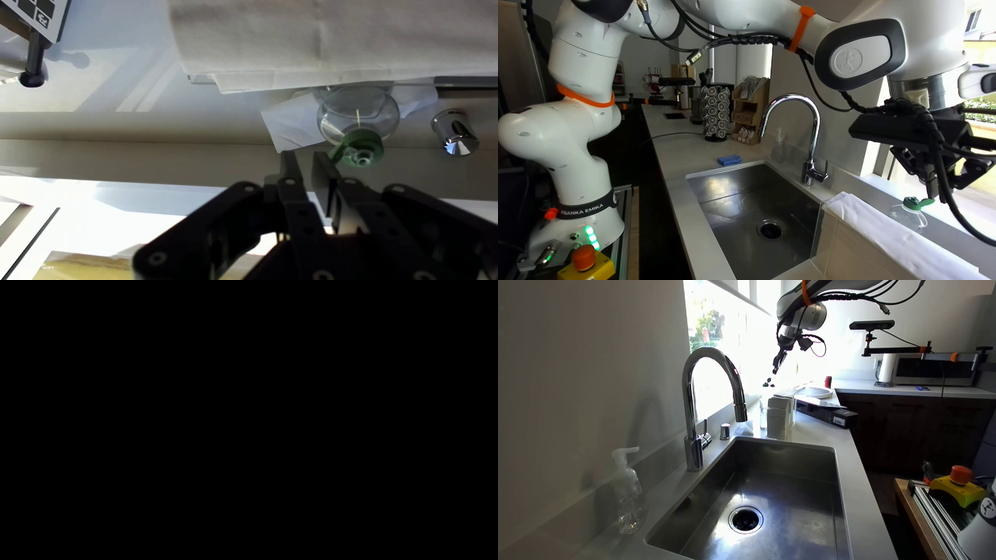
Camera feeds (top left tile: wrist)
Based on the photo, the length of the chrome air-gap cap @ (455, 132) is estimated at 0.070 meters.
Of the chrome air-gap cap @ (455, 132) and the lid @ (337, 153), the more distant from the viewpoint is the chrome air-gap cap.
Seen from the camera, the small spout @ (364, 159) lies at a depth of 0.206 meters.
